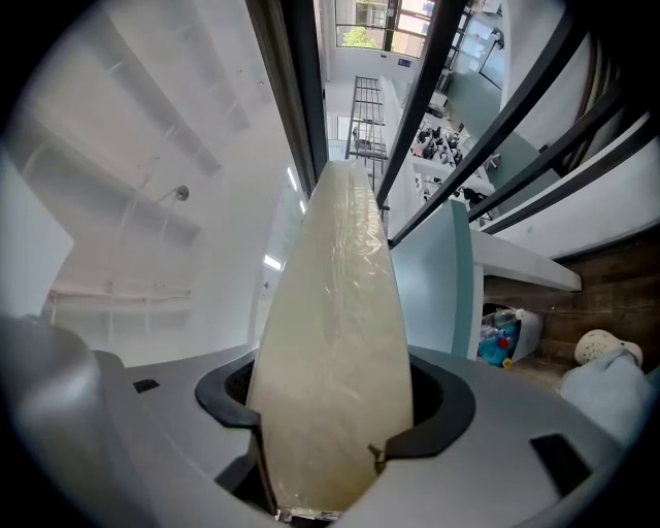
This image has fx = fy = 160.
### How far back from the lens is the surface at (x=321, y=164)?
It's about 34.1 cm away.

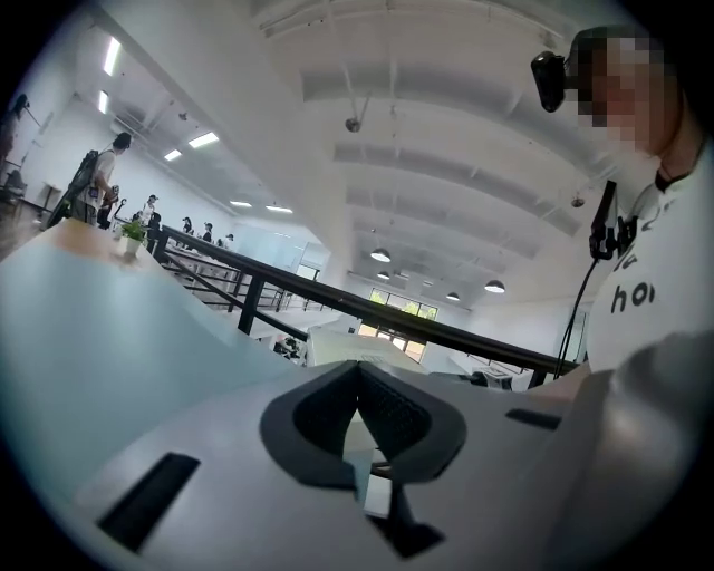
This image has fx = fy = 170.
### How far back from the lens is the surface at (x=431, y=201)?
It's about 352.6 cm away.

